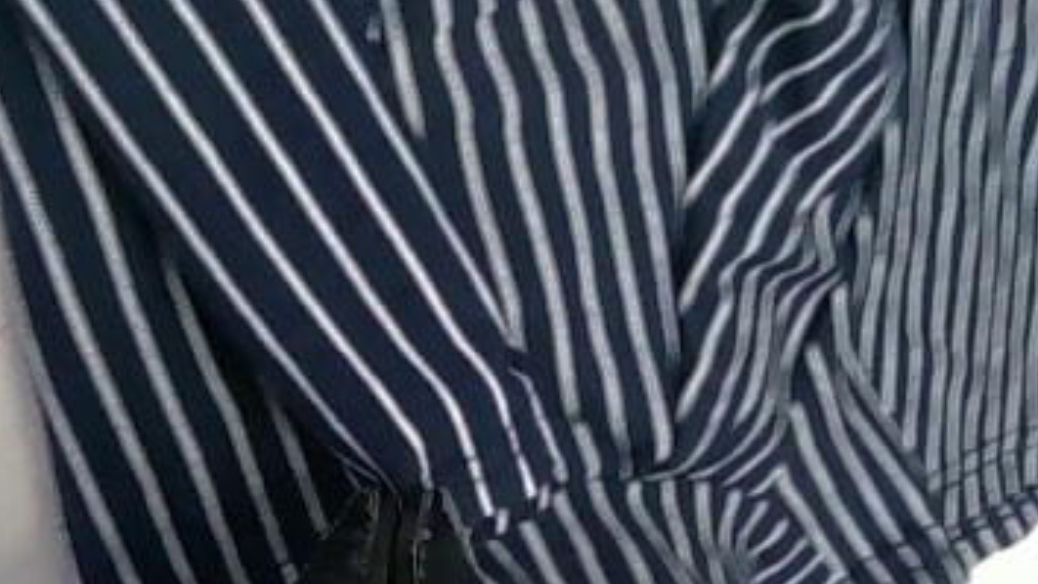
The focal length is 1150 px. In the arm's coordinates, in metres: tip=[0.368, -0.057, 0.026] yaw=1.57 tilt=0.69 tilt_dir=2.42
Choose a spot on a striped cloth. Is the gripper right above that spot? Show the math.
Striped cloth: pixel (670, 83)
Where the gripper would land: (386, 482)
Error right in the image: about 0.048 m
Error up in the image: about 0.049 m
Image right, in the arm's axes = (cos(yaw), sin(yaw)) = (cos(1.57), sin(1.57)) = (0.001, 1.000)
Image up, in the arm's axes = (-sin(yaw), cos(yaw)) = (-1.000, 0.001)
Move = error right * image right + error up * image up = 0.048 * (0.001, 1.000) + 0.049 * (-1.000, 0.001) = (-0.049, 0.048) m
Goal = tip + move = (0.368, -0.057) + (-0.049, 0.048) = (0.319, -0.009) m
Distance to move = sqrt((-0.049)^2 + 0.048^2) = 0.069 m
Lined up (within 0.02 m)? 0.069 >= 0.02, so no
